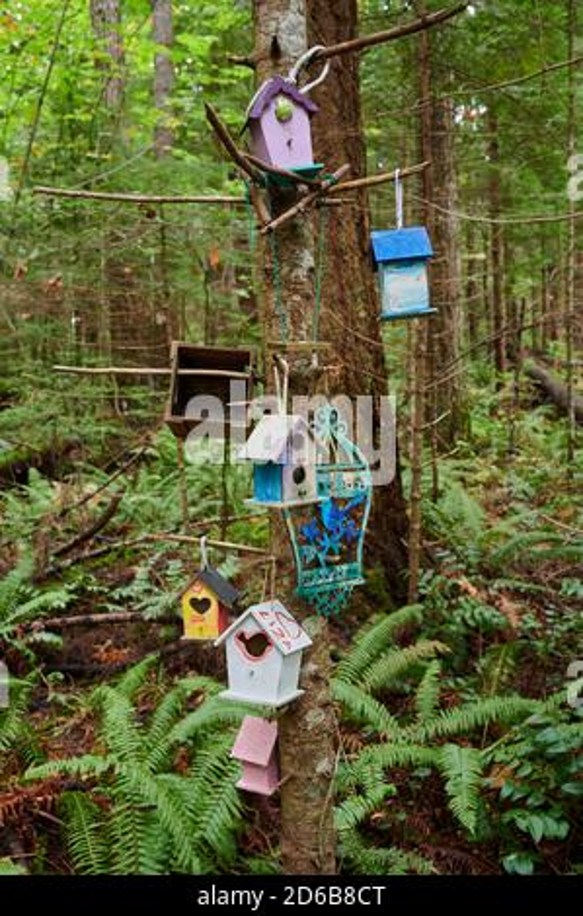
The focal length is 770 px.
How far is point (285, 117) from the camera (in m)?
2.20
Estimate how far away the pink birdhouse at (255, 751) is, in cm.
249.9
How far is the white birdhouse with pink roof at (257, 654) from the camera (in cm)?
229.1
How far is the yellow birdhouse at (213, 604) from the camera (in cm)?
249.6
